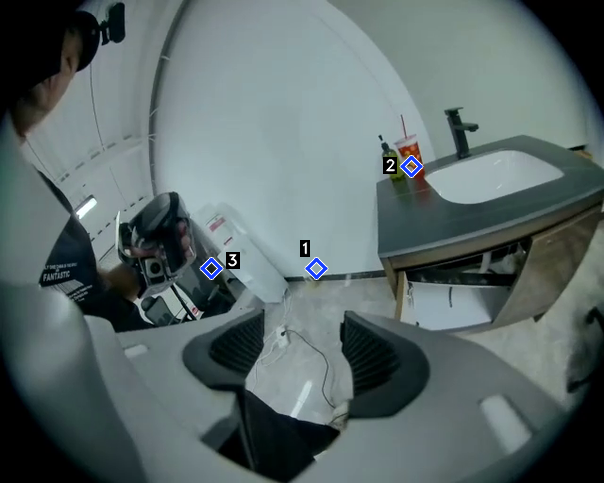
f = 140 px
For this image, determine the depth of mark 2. 39.8 cm.
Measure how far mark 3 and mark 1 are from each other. 159.1 cm.
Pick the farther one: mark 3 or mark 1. Mark 3.
